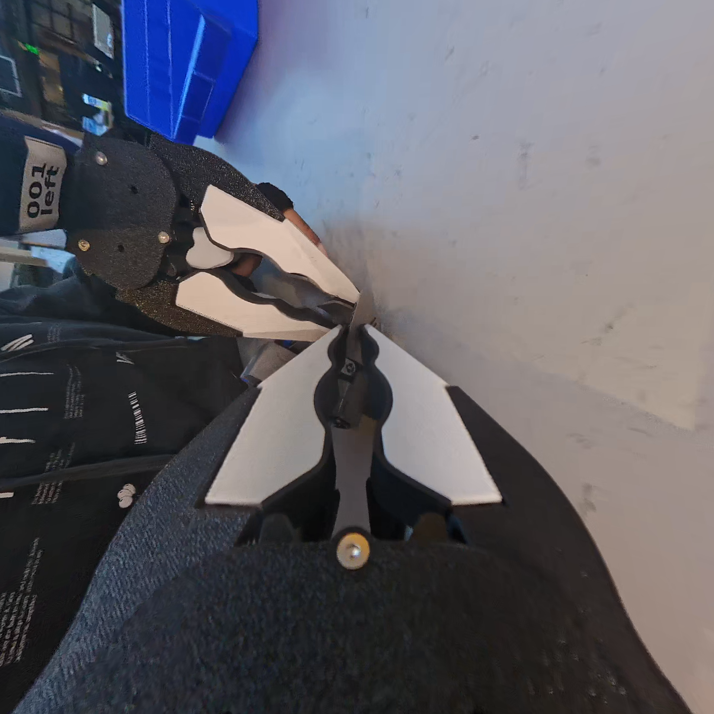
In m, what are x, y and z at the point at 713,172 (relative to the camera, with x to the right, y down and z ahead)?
(0.090, -0.046, 0.075)

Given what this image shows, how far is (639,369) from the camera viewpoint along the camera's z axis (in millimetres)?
87

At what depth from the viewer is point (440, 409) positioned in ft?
0.283

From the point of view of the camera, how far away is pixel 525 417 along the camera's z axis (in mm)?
112

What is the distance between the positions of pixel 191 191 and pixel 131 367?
21.9 centimetres

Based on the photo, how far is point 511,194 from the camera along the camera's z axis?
0.114m

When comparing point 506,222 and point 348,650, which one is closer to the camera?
point 348,650

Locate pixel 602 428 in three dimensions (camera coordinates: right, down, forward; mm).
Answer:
(77, 22, 94)

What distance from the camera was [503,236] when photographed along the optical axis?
0.384 feet

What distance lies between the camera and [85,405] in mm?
262

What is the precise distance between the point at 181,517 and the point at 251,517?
0.046ft

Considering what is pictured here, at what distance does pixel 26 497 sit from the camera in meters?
0.210

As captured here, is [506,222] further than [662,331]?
Yes

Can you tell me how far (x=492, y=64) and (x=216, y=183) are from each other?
131 millimetres

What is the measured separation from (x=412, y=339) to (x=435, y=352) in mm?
16

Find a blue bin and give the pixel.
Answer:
[185,65]

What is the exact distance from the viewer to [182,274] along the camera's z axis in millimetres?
171

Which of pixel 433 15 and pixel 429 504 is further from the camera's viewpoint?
pixel 433 15
